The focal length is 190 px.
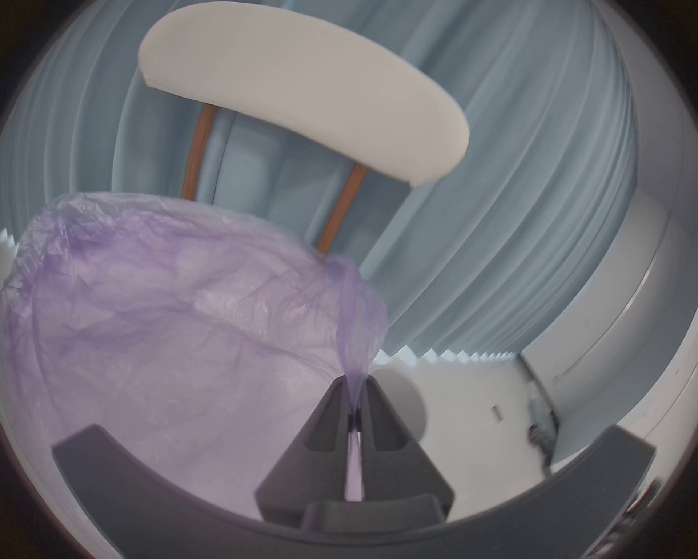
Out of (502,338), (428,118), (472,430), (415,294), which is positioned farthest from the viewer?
(502,338)

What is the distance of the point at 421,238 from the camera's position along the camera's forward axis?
1.630ft

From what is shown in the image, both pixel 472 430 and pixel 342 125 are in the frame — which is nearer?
pixel 342 125

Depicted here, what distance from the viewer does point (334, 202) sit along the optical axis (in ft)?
1.153

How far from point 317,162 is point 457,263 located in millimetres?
520

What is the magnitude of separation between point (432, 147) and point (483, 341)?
4.486 feet

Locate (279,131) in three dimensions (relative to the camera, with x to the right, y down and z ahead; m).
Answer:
(-0.138, -0.295, 0.298)

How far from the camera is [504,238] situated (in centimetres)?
48.2

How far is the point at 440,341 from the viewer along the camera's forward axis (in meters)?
0.828

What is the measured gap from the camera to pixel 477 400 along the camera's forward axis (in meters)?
0.907

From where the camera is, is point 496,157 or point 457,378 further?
point 457,378

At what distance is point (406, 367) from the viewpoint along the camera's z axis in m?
0.865

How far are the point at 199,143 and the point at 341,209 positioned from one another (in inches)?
11.87

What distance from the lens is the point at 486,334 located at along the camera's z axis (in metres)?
1.079

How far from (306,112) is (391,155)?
14.7 centimetres

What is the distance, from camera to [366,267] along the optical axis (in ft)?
1.567

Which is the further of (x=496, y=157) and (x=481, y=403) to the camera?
(x=481, y=403)

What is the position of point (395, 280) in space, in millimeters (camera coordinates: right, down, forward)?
(142, -2, 569)

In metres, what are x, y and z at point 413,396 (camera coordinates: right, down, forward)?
(0.186, 0.331, 0.474)

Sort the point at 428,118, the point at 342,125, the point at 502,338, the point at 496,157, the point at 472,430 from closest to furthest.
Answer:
the point at 428,118 < the point at 342,125 < the point at 496,157 < the point at 472,430 < the point at 502,338

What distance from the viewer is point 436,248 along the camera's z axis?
0.485m

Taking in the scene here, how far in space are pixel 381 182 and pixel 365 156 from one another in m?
0.121

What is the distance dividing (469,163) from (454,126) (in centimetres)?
25.3
